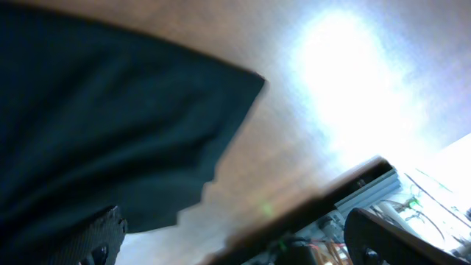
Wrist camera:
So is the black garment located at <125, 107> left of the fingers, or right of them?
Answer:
left
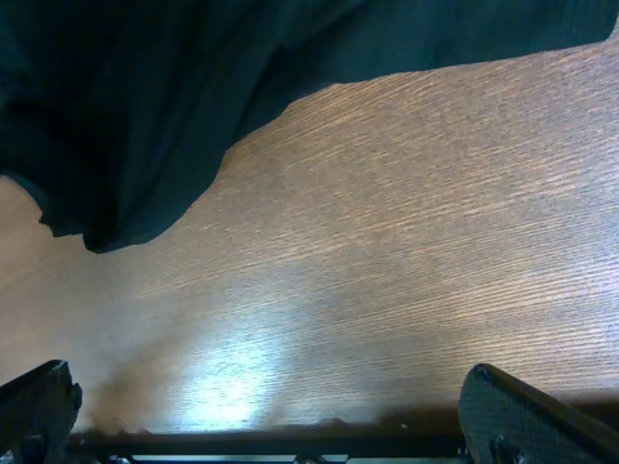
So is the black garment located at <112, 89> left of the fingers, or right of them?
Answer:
left
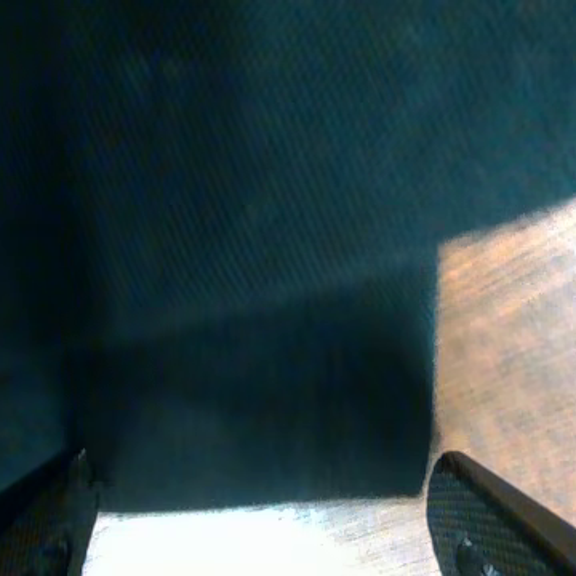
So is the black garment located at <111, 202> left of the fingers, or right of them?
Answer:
left
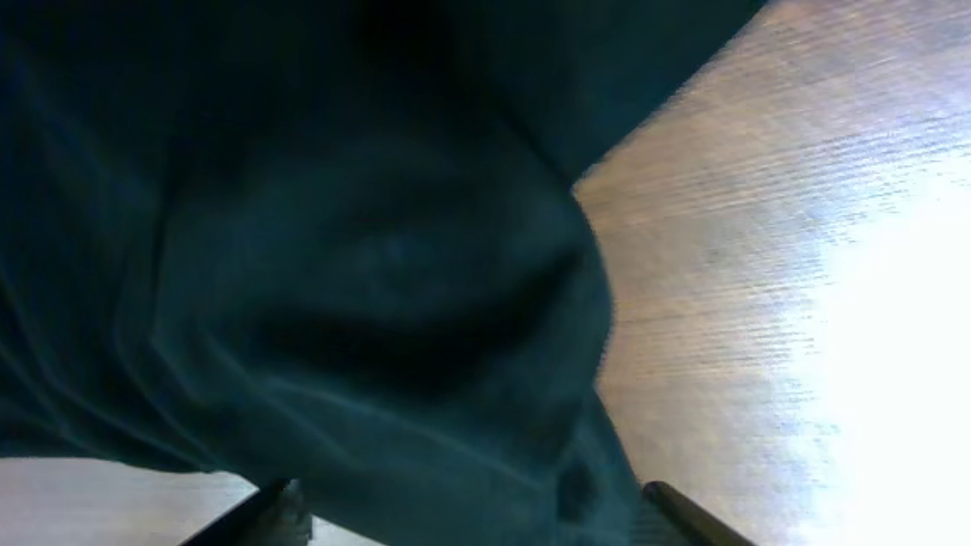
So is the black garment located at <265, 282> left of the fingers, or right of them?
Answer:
left
